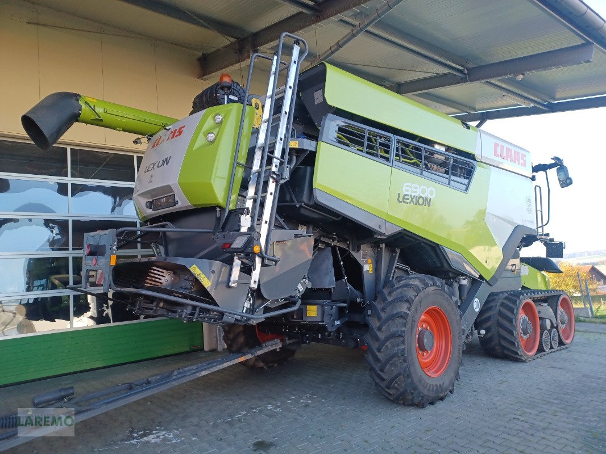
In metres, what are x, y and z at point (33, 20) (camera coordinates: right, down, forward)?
(-3.56, -2.74, 6.48)

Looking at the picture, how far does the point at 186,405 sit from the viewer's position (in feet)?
16.5

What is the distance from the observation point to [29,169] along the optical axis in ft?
21.6

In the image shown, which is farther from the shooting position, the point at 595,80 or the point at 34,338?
the point at 595,80

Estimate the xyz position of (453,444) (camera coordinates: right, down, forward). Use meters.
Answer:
(1.18, 1.71, 3.85)

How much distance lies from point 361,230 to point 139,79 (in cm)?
448

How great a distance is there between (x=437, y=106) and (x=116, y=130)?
8.31 meters

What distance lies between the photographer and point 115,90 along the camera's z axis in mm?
7105

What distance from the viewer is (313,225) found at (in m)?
4.75

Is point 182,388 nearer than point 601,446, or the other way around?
point 601,446

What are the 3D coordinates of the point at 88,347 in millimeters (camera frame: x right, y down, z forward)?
(-2979, 1669, 6805)

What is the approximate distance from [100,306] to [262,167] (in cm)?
431

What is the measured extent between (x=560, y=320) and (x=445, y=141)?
13.1 ft

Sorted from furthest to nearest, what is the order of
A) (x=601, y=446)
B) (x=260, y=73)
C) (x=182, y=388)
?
(x=260, y=73), (x=182, y=388), (x=601, y=446)

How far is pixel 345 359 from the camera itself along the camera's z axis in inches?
273

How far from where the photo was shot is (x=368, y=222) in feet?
15.2

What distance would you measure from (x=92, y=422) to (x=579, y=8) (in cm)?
750

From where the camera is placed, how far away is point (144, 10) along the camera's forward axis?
6.78 metres

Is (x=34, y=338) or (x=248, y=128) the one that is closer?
(x=248, y=128)

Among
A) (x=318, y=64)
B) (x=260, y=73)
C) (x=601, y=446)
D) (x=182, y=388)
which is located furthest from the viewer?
(x=260, y=73)

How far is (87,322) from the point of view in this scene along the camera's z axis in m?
6.89

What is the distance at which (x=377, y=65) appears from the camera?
9.33m

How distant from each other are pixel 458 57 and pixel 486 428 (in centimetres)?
640
